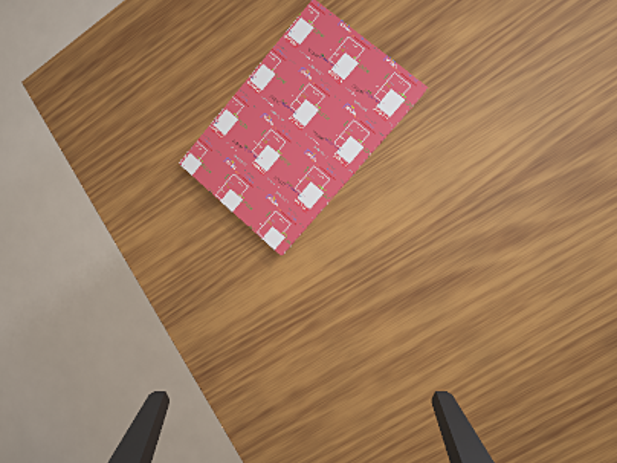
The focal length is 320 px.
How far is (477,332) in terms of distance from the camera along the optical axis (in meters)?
0.332

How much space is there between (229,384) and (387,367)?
0.577 feet

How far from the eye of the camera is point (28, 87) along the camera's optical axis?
1.316ft

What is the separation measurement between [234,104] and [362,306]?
264mm

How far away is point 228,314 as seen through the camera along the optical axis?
0.358 metres

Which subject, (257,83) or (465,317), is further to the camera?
(257,83)

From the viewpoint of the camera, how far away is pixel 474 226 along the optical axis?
0.340m

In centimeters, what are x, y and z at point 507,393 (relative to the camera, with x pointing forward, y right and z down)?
(32.5, 20.2, 16.5)

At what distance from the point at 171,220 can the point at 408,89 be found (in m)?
0.297

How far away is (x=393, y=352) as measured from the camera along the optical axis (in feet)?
1.110

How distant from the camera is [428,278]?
1.117 ft

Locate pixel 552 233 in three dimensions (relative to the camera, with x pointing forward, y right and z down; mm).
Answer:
(333, 244, 2)

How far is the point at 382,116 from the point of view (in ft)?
1.140

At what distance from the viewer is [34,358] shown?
1105 mm

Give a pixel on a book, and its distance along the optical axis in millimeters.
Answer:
[301,126], 355 millimeters

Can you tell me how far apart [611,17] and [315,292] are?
1.327 ft

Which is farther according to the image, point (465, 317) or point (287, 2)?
point (287, 2)
